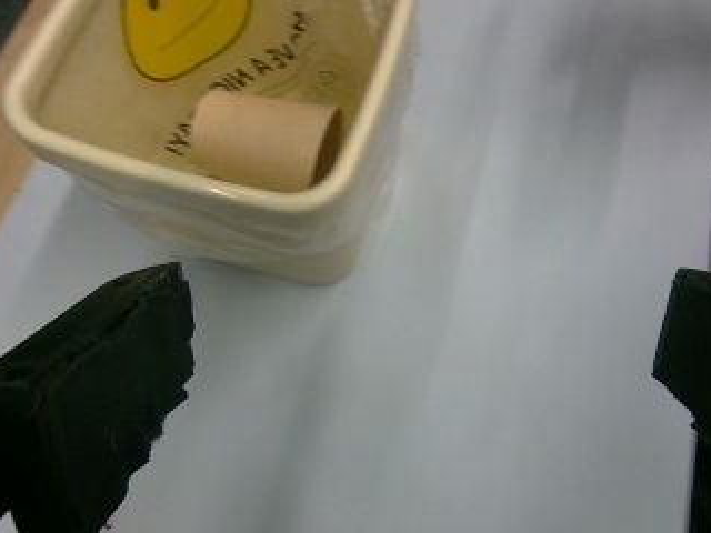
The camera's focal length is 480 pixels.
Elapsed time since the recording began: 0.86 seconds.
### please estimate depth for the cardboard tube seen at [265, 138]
289 millimetres

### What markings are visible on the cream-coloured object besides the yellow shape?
Dark, mirrored lettering

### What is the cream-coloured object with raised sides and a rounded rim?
It is an open plastic container, such as a bin or tub.

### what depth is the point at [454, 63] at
386 millimetres

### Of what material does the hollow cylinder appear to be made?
The hollow cylinder appears to be made of cardboard.

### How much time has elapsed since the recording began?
The elapsed time since the recording began is 0.86 seconds.

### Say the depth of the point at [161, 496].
301 millimetres

